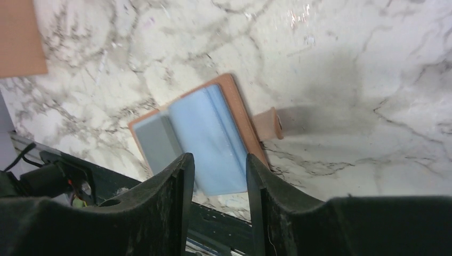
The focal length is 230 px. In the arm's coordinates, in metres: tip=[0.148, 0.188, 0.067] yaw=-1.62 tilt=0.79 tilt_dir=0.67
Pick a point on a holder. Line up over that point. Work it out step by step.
Holder: at (239, 110)
Where the gripper would land: (255, 136)
Offset right in the image ~ -0.015 m
Offset up in the image ~ 0.021 m
Image right, in the arm's axes = (cos(yaw), sin(yaw)) = (cos(-1.62), sin(-1.62)) = (-0.049, -0.999)
Image up, in the arm's axes = (-sin(yaw), cos(yaw)) = (0.999, -0.049)
Move = offset right * image right + offset up * image up = -0.015 * (-0.049, -0.999) + 0.021 * (0.999, -0.049) = (0.022, 0.014) m
New position = tip + move = (0.148, 0.188) + (0.022, 0.014) = (0.170, 0.202) m
Distance to move = sqrt(0.022**2 + 0.014**2) = 0.026 m
Lined up before moving (within 0.02 m)? 0.026 >= 0.02, so no
